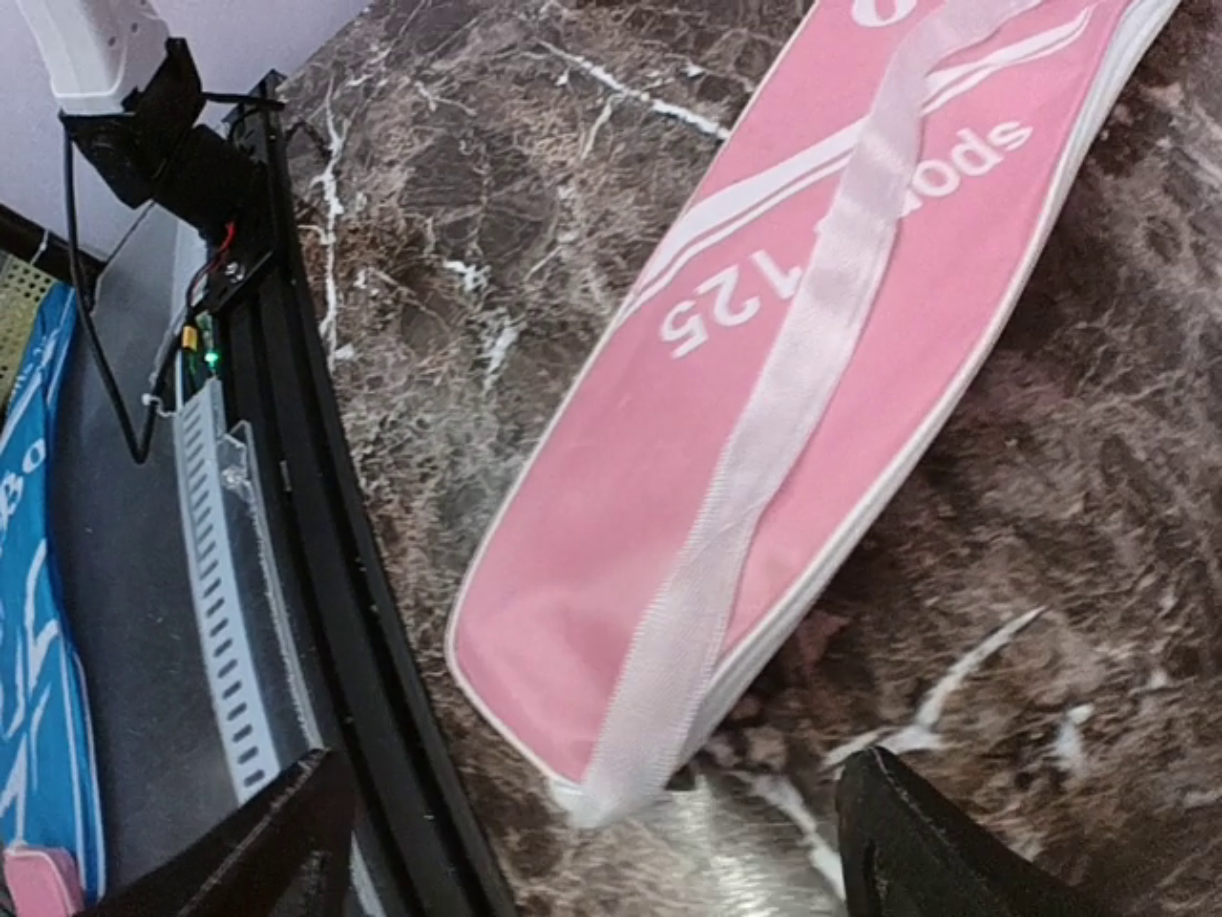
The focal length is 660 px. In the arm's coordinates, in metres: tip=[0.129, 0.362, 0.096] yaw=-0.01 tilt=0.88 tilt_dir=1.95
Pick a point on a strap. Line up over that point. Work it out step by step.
Strap: pixel (676, 640)
Spot straight below the gripper: (691, 757)
Error right in the picture ≈ 0.000 m
Error up in the picture ≈ 0.028 m
Picture right, in the arm's axes = (cos(yaw), sin(yaw)) = (cos(-0.01), sin(-0.01)) = (1.000, -0.010)
Picture up, in the arm's axes = (-sin(yaw), cos(yaw)) = (0.010, 1.000)
Move = error right · picture right + error up · picture up = 0.000 · (1.000, -0.010) + 0.028 · (0.010, 1.000) = (0.000, 0.028) m
Target = tip + move = (0.129, 0.362) + (0.000, 0.028) = (0.129, 0.390) m
Distance to move = √(0.000² + 0.028²) = 0.028 m
Lined up already (within 0.02 m)? 0.028 ≥ 0.02, so no
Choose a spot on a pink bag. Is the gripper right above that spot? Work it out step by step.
Pink bag: pixel (808, 323)
Spot straight below the gripper: (691, 757)
Error right in the picture ≈ 0.037 m
Error up in the picture ≈ 0.102 m
Picture right, in the arm's axes = (cos(yaw), sin(yaw)) = (cos(-0.01), sin(-0.01)) = (1.000, -0.010)
Picture up, in the arm's axes = (-sin(yaw), cos(yaw)) = (0.010, 1.000)
Move = error right · picture right + error up · picture up = 0.037 · (1.000, -0.010) + 0.102 · (0.010, 1.000) = (0.038, 0.102) m
Target = tip + move = (0.129, 0.362) + (0.038, 0.102) = (0.167, 0.464) m
Distance to move = √(0.038² + 0.102²) = 0.109 m
Lined up (within 0.02 m)? 0.109 ≥ 0.02, so no
